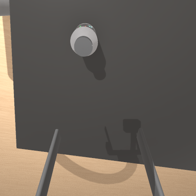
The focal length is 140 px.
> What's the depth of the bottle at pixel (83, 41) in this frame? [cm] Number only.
21.5
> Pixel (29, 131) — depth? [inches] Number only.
19.1
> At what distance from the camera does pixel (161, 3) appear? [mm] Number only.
299
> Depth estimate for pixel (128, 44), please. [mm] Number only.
342
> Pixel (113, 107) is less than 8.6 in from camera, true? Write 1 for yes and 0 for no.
0
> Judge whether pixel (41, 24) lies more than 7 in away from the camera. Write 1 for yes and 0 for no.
1
